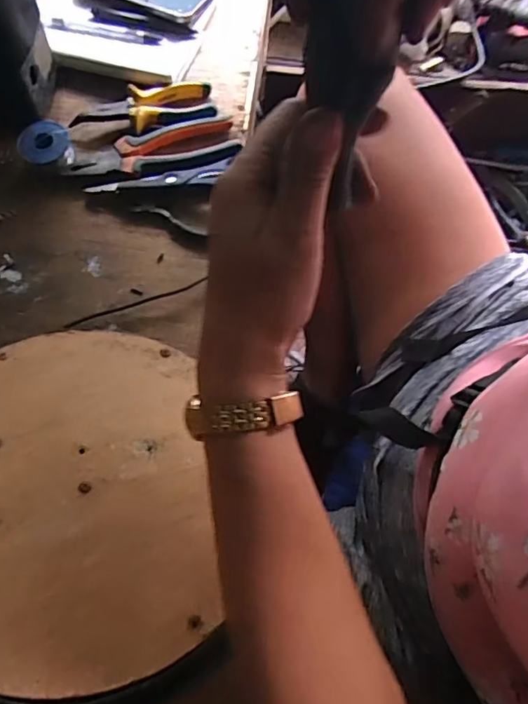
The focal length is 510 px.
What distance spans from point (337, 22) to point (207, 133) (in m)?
0.418

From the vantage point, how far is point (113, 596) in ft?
0.983

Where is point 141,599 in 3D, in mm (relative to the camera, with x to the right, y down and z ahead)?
(-77, 151, 303)

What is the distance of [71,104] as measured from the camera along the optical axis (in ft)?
1.862

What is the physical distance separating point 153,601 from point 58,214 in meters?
0.390

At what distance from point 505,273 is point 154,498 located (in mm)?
380

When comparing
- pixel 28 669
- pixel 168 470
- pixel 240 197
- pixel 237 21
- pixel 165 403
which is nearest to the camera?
pixel 240 197

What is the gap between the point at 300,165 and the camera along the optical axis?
0.212 m

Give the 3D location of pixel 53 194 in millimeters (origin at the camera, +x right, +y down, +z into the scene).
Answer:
(-224, -163, 514)

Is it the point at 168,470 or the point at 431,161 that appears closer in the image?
the point at 168,470

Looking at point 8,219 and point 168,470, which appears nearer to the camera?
point 168,470

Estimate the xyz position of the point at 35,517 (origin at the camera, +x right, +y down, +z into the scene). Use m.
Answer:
(-0.152, 0.109, 0.316)

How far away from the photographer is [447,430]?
37.4 cm

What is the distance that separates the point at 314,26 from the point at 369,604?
367 mm

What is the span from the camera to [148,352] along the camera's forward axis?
1.417 ft

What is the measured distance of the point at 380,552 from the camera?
1.299 ft

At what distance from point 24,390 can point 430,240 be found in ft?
1.296

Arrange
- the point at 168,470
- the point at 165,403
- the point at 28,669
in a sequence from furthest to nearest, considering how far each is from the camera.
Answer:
the point at 165,403 → the point at 168,470 → the point at 28,669

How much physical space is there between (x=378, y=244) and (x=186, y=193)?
0.198 metres

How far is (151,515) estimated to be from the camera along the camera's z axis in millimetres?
336

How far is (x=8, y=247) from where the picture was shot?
1.623 feet

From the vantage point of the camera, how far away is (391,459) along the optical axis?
42.5 centimetres

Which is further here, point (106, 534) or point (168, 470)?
point (168, 470)
